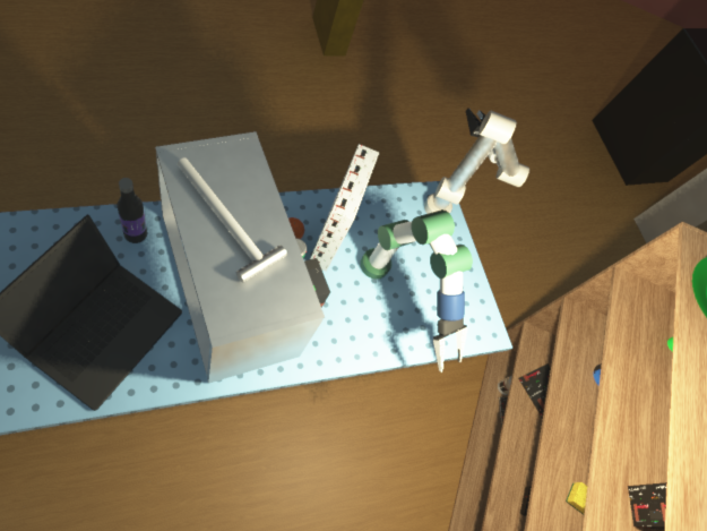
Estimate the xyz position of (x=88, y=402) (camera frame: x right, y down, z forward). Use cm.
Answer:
(-59.3, 30.6, 112.6)

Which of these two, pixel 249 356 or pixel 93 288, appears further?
pixel 93 288

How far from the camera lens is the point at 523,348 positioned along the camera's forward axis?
6.555 ft

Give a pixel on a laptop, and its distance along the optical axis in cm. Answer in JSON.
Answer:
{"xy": [80, 315], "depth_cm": 120.2}

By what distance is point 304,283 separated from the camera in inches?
43.01

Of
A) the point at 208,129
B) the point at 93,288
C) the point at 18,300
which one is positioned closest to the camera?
the point at 18,300

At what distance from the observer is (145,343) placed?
1.217 m

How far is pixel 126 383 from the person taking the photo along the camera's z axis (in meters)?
1.177

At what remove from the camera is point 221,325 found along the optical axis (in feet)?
3.294

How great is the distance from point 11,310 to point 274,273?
1.837 ft

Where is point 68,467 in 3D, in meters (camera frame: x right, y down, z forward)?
(-0.928, 0.656, 1.629)

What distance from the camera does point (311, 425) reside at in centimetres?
190.9

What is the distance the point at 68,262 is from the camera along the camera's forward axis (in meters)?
1.131

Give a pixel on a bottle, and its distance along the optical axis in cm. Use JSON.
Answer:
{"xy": [131, 213], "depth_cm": 120.9}

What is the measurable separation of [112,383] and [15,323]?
244 millimetres

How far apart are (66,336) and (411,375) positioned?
4.319 feet

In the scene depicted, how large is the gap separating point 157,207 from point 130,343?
1.278ft

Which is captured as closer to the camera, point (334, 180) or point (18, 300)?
point (18, 300)

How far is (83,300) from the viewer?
47.88 inches

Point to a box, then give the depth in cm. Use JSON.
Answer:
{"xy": [345, 206], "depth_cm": 121.8}

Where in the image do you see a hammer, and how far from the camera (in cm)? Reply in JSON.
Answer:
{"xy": [233, 227], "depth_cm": 107.6}
